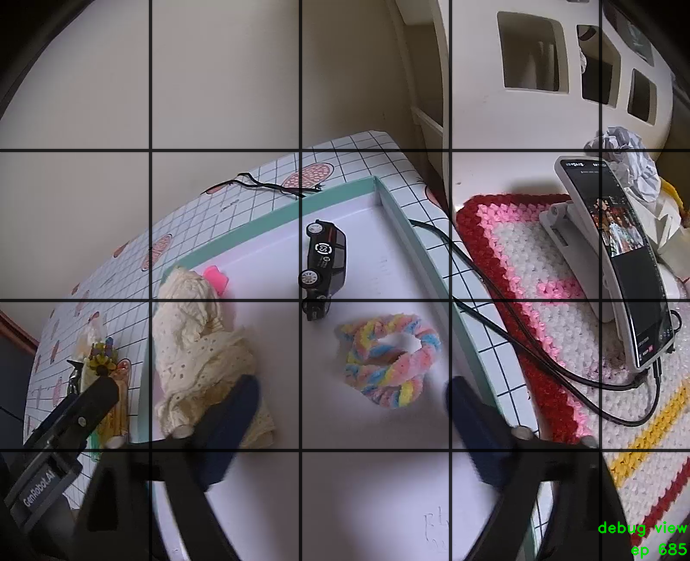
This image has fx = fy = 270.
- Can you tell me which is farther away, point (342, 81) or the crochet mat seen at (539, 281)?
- point (342, 81)
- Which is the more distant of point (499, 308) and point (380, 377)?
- point (499, 308)
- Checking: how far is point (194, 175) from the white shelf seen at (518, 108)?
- 52.6 cm
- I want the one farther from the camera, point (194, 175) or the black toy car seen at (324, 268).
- point (194, 175)
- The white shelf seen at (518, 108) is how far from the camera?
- 13.3 cm
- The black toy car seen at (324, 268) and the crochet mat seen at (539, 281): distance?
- 16.2 cm
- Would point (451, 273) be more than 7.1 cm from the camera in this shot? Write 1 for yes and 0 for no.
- 1
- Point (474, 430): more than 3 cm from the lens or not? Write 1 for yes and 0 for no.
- 1
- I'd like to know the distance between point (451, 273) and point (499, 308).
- 4.3 cm
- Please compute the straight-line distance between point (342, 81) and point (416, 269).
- 37.5 cm
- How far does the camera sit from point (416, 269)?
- 17.5 cm
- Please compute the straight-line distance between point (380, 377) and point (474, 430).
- 5.3 cm
